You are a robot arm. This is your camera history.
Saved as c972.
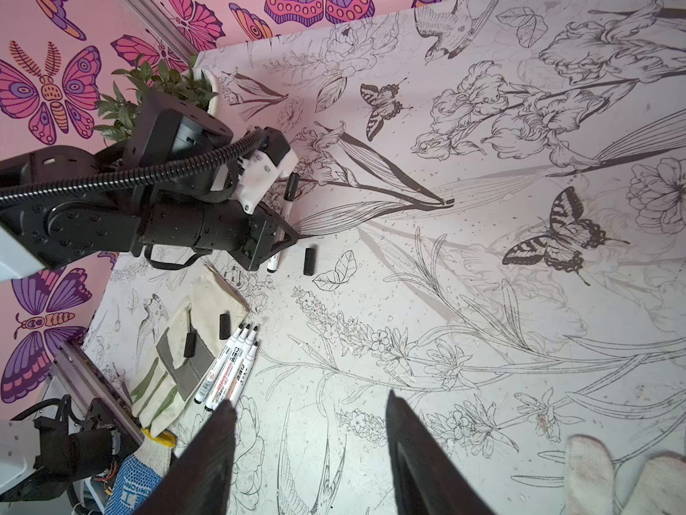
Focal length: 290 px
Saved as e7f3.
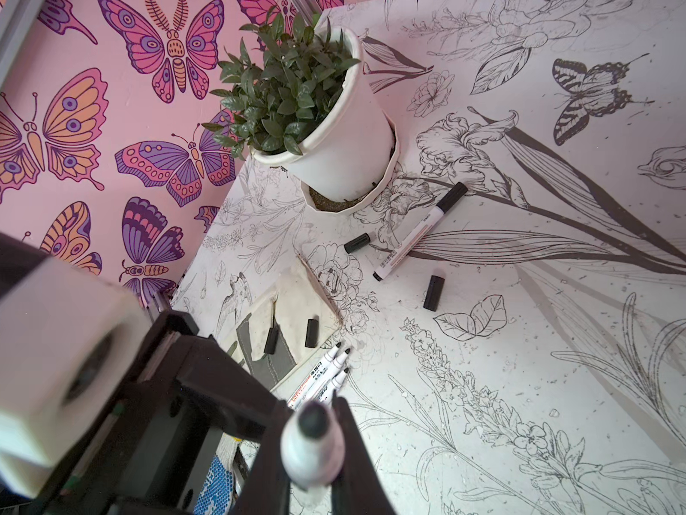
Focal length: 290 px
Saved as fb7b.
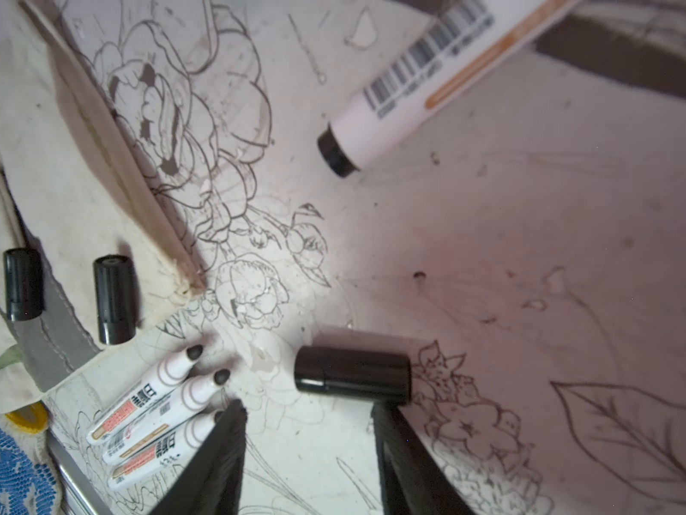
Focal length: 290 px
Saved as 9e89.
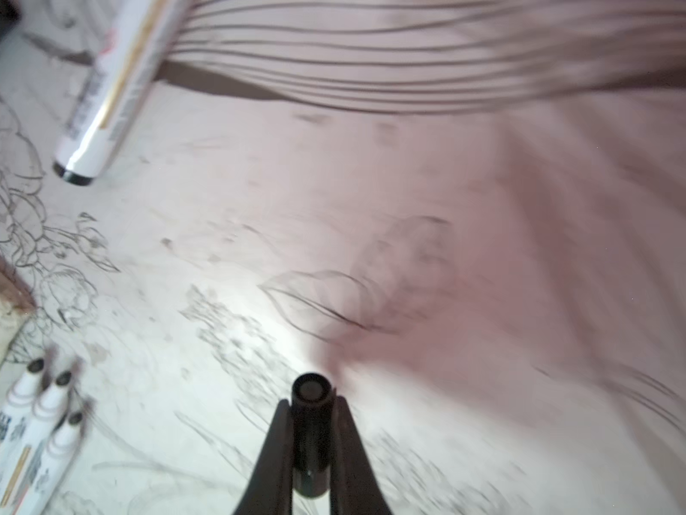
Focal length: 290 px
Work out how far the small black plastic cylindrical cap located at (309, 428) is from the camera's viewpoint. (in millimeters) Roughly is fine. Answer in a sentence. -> In camera coordinates, the small black plastic cylindrical cap located at (309, 428) has a depth of 83mm.
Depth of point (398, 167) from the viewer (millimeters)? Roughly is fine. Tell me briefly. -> Point (398, 167) sits 91mm from the camera.
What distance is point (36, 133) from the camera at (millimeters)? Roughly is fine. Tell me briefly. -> Looking through the camera, point (36, 133) is about 96mm away.
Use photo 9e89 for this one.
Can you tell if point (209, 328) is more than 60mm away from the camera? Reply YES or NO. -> YES
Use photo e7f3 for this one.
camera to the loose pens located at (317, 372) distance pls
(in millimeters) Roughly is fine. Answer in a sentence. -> The camera depth at the loose pens located at (317, 372) is 363mm.
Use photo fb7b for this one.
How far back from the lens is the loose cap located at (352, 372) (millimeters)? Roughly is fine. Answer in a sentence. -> Measured from the camera, the loose cap located at (352, 372) is 90mm away.
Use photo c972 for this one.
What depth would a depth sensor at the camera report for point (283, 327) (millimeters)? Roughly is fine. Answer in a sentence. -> Relative to the camera, point (283, 327) sits at a depth of 392mm.
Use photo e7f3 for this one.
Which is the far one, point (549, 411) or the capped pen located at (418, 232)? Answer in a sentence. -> Checking point (549, 411) against the capped pen located at (418, 232), the farther from the camera turns out to be the capped pen located at (418, 232).
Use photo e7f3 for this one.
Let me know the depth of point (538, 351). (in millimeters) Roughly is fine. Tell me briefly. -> The camera is separated from point (538, 351) by 271mm.
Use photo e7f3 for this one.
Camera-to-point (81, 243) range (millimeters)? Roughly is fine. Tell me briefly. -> Looking through the camera, point (81, 243) is about 528mm away.
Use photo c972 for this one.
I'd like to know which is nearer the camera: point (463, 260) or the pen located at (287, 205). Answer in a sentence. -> In the depth comparison of point (463, 260) and the pen located at (287, 205), the closer one is point (463, 260).
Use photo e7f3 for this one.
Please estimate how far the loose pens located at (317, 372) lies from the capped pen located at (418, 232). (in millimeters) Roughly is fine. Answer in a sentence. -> From the loose pens located at (317, 372) to the capped pen located at (418, 232) it is 200mm.
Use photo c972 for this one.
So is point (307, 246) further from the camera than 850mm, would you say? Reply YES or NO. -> NO
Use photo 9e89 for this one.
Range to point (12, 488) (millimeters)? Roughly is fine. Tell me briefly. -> In camera coordinates, point (12, 488) has a depth of 135mm.
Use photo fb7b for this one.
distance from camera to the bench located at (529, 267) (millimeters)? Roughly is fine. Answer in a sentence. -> Measured from the camera, the bench located at (529, 267) is 74mm away.
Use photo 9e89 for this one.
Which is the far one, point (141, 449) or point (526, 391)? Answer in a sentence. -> As for point (141, 449) and point (526, 391), the farther away is point (141, 449).
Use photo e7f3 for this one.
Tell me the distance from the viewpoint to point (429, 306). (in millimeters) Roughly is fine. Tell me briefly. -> Looking through the camera, point (429, 306) is about 318mm away.
